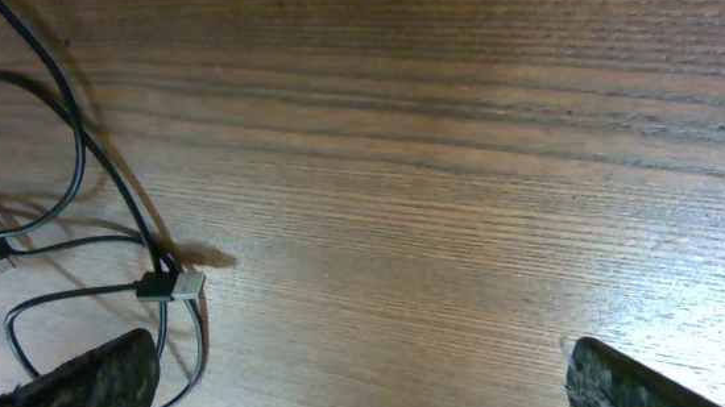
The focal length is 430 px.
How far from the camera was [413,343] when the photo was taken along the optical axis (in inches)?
7.31

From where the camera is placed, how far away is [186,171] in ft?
0.61

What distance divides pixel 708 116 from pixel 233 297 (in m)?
0.20

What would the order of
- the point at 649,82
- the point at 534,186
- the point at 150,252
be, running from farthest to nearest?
the point at 150,252
the point at 534,186
the point at 649,82

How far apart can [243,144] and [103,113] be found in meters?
0.07

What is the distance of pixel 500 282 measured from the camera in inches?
6.35

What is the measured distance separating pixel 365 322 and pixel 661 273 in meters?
0.11

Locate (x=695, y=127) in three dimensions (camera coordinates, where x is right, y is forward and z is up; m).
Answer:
(0.097, 0.122, 0.022)

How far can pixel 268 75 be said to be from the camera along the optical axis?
15.6cm

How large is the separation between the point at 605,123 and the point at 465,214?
53 millimetres

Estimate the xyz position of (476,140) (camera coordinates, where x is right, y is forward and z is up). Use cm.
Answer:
(3.8, 14.3, 2.1)

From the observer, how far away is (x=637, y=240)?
0.14 metres

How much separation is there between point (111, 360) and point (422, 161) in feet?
0.36

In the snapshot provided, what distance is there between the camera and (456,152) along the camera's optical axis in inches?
5.77

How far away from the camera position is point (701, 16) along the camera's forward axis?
11.2 cm

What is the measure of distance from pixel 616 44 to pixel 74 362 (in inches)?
5.91

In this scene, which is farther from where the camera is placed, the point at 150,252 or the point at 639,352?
the point at 150,252

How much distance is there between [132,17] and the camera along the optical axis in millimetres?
164

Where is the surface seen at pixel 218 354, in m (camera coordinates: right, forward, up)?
(-0.077, 0.229, -0.081)

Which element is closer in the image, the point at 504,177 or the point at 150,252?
the point at 504,177

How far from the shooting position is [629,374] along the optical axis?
74 mm

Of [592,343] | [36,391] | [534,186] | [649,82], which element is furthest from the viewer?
[534,186]

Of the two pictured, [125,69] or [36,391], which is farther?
[125,69]
